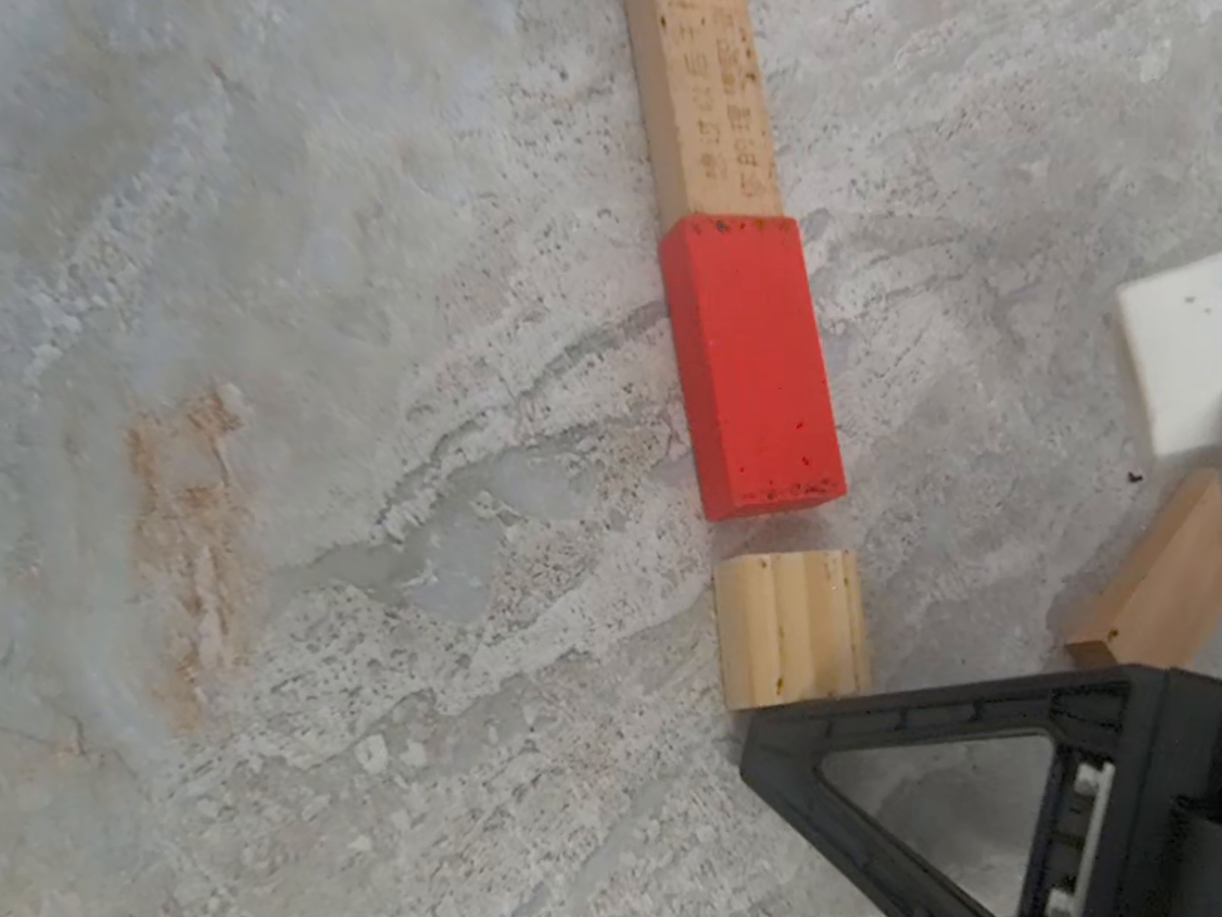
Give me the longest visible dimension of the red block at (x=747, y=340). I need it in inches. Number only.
2.4
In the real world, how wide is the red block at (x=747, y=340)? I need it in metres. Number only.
0.031
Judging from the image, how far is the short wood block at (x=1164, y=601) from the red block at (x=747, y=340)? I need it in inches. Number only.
5.1
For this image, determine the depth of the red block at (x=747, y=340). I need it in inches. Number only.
8.3
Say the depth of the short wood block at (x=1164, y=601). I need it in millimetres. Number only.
255
